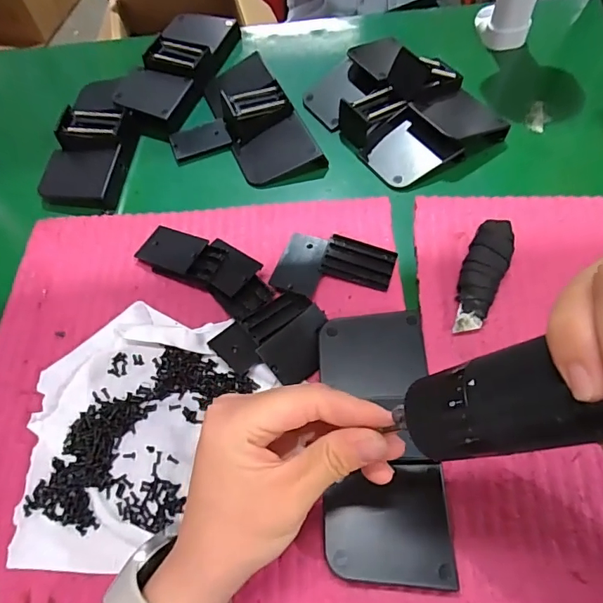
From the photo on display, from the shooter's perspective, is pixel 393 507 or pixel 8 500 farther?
pixel 8 500

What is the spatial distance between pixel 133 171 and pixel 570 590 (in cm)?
46.3

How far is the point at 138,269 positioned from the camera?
38.3 centimetres

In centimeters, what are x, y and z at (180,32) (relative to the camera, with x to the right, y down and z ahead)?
(-13.0, -29.1, 50.5)

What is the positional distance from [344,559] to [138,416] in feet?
0.53

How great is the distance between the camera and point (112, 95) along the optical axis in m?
0.47

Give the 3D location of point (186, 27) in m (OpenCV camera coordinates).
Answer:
(-0.126, -0.301, 0.513)

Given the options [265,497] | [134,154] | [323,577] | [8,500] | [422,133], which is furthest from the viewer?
[134,154]

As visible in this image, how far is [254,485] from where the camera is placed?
20.5 cm

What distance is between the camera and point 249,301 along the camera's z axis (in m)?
0.35

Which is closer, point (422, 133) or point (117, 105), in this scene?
point (422, 133)

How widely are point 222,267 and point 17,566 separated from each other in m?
0.23

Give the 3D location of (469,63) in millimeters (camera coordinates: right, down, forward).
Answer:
(174, -248, 486)

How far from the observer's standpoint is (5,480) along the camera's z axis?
30.8 centimetres

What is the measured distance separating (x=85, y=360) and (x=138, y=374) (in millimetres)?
43

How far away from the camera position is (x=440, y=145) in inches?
15.89

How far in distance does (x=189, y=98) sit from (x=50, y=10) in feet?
5.88

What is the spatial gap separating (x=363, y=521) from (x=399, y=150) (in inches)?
12.18

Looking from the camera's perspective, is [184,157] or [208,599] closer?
[208,599]

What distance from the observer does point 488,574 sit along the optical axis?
26.5cm

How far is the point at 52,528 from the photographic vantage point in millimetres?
290

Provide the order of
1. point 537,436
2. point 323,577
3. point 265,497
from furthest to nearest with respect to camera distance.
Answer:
point 323,577 → point 265,497 → point 537,436

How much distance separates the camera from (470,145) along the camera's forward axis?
419 mm
